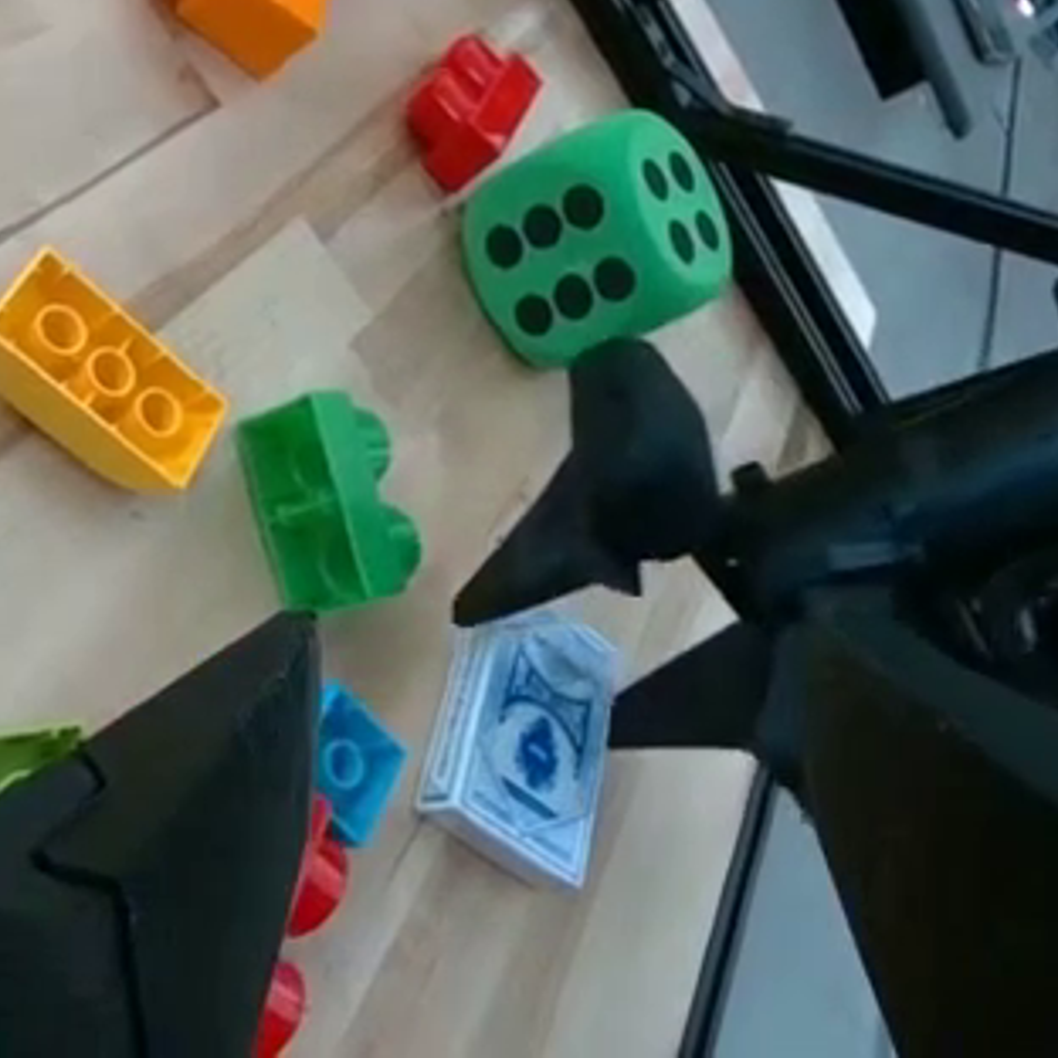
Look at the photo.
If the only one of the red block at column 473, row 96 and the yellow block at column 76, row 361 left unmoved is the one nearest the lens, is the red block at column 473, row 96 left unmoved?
No
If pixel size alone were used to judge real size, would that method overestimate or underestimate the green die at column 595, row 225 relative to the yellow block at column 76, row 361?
Underestimate
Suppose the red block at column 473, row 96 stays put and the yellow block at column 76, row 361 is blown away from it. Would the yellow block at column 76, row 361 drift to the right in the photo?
No
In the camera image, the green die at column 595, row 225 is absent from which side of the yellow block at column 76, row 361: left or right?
Left
